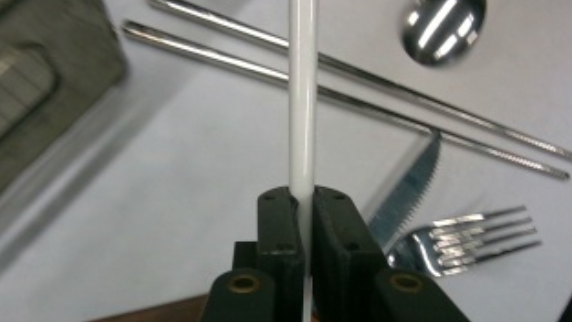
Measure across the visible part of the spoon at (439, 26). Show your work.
Actual span ≈ 4.8 cm
Edges: (404, 47), (484, 0)
Span in pixels = √((484 - 404)² + (47 - 0)²) = 93 px
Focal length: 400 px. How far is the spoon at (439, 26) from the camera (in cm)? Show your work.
Distance = focal length · actual span / span in pixels = 400 · 4.8 / 93 = 20.6 cm
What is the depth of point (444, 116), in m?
0.209
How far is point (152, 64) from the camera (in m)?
0.201
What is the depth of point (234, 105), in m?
0.199
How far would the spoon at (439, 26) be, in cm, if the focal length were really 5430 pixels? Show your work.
Distance = focal length · actual span / span in pixels = 5430 · 4.8 / 93 = 280.3 cm
